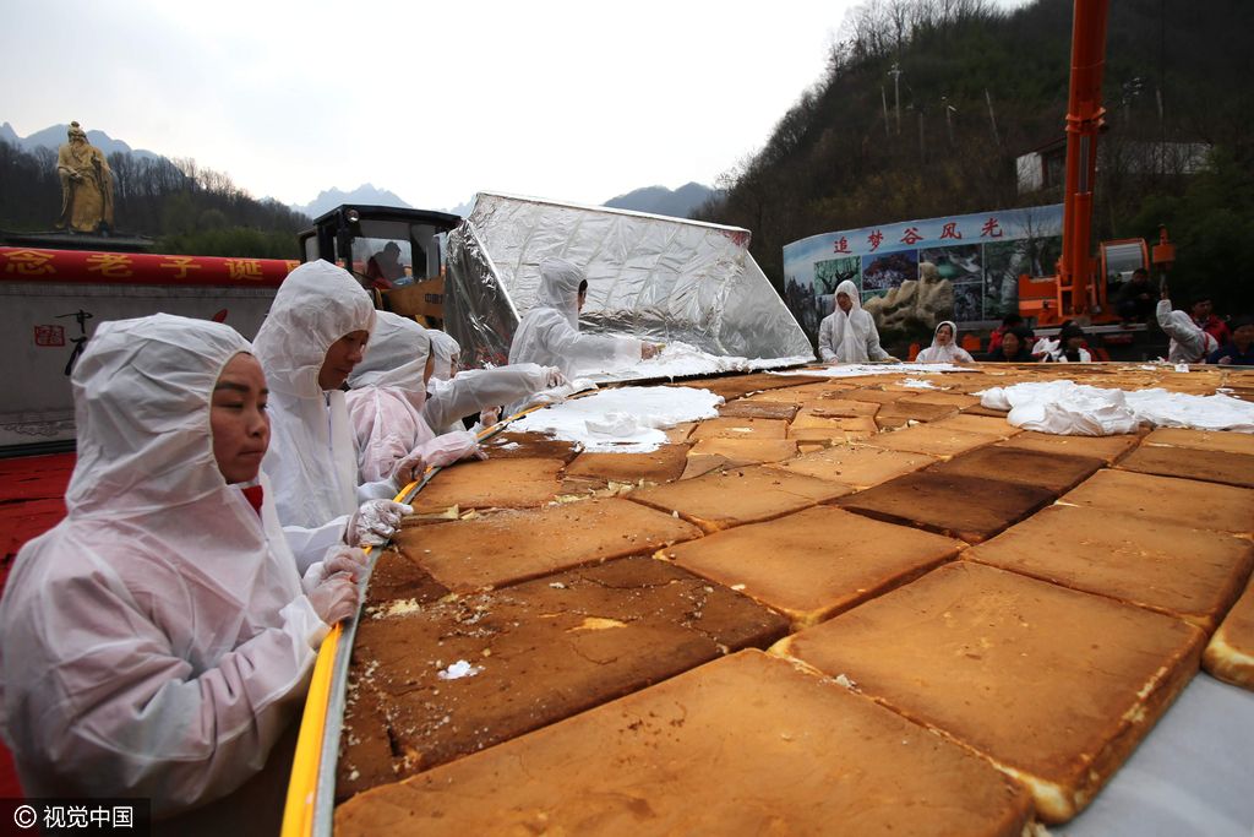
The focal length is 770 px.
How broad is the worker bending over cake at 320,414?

0.50 meters

